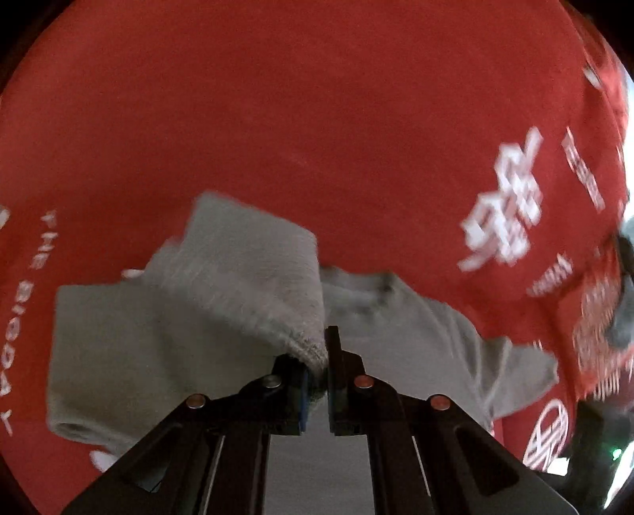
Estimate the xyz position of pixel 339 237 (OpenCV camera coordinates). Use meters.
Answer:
(0.018, -0.028, 0.213)

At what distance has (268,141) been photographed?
0.145 meters

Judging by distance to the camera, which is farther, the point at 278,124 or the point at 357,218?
the point at 357,218

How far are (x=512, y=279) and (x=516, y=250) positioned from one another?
68 mm

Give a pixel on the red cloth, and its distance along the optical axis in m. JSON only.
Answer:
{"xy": [277, 99], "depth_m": 0.127}

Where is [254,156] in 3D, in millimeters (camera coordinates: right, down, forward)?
(-45, -78, 151)

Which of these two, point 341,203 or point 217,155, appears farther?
point 341,203

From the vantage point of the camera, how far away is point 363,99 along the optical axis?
13.6 cm

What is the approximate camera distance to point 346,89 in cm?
13.1

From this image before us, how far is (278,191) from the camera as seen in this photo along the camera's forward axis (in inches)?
6.85

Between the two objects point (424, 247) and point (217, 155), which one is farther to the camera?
point (424, 247)

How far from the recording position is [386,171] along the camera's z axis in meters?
0.172

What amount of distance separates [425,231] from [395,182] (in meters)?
0.065

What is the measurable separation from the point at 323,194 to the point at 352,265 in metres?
0.083

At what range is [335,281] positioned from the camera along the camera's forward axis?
237mm

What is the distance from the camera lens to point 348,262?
9.25 inches

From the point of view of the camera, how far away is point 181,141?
5.19 inches

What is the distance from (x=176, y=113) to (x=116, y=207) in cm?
10.2
